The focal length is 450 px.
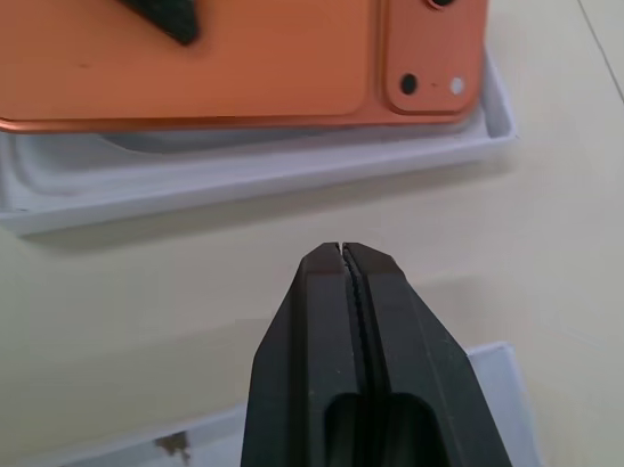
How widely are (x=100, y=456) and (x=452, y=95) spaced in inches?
6.83

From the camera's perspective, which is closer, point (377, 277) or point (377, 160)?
point (377, 277)

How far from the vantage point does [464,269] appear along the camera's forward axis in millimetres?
185

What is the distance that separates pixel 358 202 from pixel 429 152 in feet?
0.112

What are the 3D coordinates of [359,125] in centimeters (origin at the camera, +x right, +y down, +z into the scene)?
(1.7, -3.9, 16.4)

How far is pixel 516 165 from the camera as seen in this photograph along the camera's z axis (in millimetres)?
207

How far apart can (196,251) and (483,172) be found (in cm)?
12.9

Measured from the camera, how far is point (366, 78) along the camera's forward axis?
0.505 feet

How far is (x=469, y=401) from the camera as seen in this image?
60 mm

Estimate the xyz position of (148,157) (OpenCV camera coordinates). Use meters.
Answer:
(-0.057, -0.027, 0.156)

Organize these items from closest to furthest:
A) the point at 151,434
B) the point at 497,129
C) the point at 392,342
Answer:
the point at 392,342 < the point at 151,434 < the point at 497,129

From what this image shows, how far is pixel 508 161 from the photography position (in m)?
0.206

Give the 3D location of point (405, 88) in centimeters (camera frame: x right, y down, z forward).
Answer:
(3.4, -5.3, 16.3)

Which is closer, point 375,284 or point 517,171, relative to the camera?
point 375,284

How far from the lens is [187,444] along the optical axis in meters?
0.139

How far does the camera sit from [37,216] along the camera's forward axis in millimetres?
140

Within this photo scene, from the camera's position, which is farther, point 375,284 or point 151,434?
point 151,434

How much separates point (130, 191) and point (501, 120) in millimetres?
154

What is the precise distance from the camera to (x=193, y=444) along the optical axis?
139 millimetres

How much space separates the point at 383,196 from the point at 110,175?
4.07 inches

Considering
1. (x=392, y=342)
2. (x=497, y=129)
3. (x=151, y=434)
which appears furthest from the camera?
(x=497, y=129)

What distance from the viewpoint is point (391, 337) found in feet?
0.215

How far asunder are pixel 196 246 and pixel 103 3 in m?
0.078
